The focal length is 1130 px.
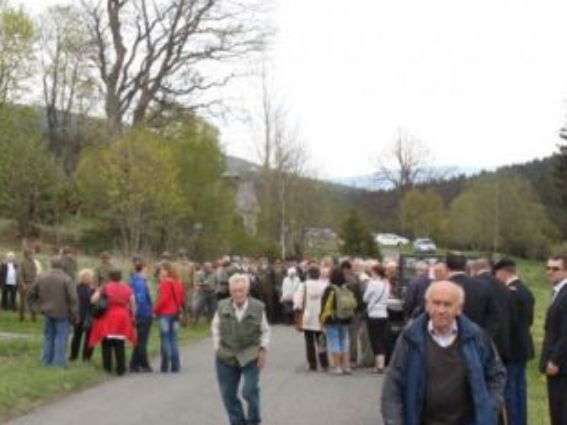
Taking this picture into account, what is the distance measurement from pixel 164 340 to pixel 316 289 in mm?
2640

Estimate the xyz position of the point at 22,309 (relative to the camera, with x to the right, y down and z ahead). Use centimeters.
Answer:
(-583, 216, 2490)

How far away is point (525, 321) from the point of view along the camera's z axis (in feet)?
37.9

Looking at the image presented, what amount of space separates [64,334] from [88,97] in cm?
4624

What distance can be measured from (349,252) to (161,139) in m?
19.6

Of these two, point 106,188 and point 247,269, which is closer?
point 247,269

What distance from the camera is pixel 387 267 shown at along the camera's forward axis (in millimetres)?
19083

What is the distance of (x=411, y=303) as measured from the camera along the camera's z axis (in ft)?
47.9

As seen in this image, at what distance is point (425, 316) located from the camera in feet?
23.1

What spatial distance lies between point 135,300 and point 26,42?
163 feet

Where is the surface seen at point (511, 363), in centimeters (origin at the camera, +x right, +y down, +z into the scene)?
(226, 151, 1142)

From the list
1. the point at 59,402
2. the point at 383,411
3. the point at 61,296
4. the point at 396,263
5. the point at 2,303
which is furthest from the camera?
the point at 2,303

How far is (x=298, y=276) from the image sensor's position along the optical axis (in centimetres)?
2553

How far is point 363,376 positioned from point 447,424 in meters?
11.4

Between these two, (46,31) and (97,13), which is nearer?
(97,13)

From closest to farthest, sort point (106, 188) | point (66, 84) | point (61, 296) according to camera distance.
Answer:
point (61, 296)
point (106, 188)
point (66, 84)

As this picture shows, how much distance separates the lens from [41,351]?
64.5ft

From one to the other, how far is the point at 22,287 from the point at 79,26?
1084 inches

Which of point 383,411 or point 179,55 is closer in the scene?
point 383,411

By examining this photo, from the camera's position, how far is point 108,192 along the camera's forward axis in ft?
143

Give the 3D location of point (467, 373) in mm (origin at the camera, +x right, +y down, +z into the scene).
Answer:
(1100, 964, 6869)

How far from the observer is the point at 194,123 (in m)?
51.0

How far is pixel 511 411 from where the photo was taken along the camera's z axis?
1183 centimetres
